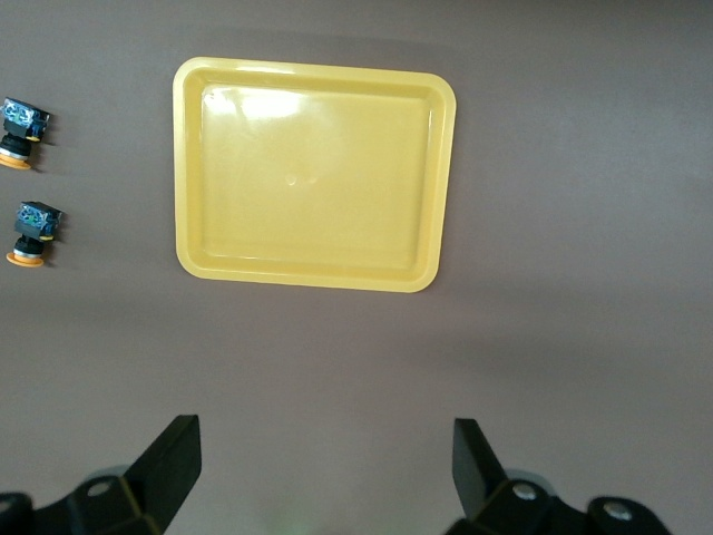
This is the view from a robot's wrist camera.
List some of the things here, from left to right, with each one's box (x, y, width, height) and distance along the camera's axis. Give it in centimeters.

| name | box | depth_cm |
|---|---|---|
| small blue black toy | [0, 98, 50, 71] | 51.4 |
| small blue black toy | [7, 202, 55, 66] | 54.2 |
| yellow plastic tray | [174, 58, 282, 234] | 55.3 |

